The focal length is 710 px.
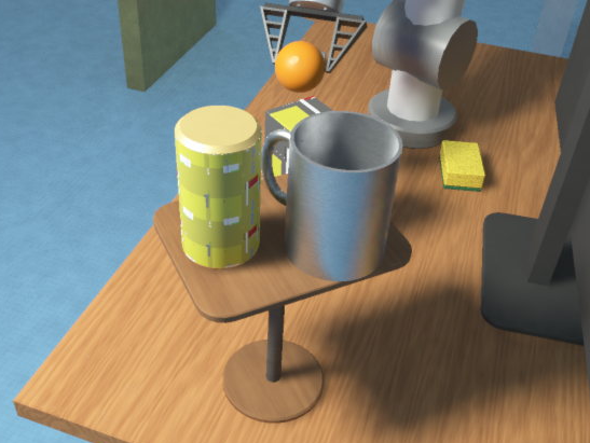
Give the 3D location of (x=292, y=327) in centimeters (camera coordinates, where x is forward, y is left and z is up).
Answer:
(82.8, 0.3, -12.3)

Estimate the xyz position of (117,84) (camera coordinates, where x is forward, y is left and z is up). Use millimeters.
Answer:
(2803, 707, 544)

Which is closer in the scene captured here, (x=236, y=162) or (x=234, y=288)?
(x=236, y=162)

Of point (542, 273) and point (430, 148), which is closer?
point (542, 273)

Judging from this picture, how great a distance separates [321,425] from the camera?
72.8 cm

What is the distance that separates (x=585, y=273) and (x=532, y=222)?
0.25 meters

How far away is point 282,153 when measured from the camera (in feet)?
2.68

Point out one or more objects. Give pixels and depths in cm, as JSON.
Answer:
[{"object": "mug", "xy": [332, 199], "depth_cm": 53.3}, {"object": "monitor", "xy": [576, 206], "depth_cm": 81.0}, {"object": "can", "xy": [219, 184], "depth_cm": 53.0}, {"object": "sponge", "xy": [462, 166], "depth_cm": 104.5}]

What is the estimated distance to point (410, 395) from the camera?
2.502ft

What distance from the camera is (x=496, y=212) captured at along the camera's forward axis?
999 mm

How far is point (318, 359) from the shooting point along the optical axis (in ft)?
2.60

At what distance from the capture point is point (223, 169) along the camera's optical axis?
522 mm

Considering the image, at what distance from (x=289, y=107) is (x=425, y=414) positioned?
37.1cm

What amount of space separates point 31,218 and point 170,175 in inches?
18.24

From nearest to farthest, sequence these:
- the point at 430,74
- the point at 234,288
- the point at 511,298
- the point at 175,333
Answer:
the point at 234,288, the point at 175,333, the point at 511,298, the point at 430,74

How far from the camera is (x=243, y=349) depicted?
78.8cm

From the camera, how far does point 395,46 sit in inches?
41.90

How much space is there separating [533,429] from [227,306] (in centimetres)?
37.8
